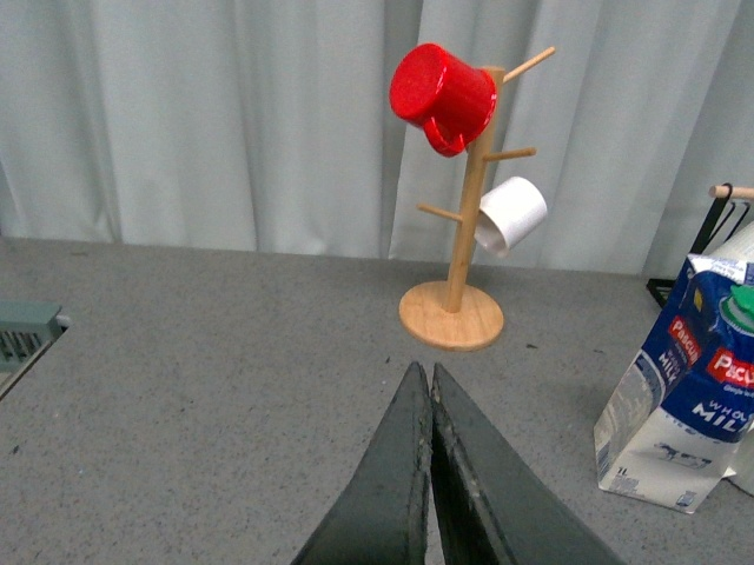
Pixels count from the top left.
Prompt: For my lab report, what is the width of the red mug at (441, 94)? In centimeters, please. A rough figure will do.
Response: Looks like 9 cm.

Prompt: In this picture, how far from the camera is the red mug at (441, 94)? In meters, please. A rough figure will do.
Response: 0.38 m from the camera.

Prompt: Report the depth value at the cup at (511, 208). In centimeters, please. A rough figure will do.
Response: I'd say 51 cm.

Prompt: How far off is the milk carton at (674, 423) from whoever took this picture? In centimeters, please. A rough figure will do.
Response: Depth: 33 cm.

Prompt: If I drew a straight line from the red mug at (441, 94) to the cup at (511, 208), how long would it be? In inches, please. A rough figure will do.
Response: 7 in

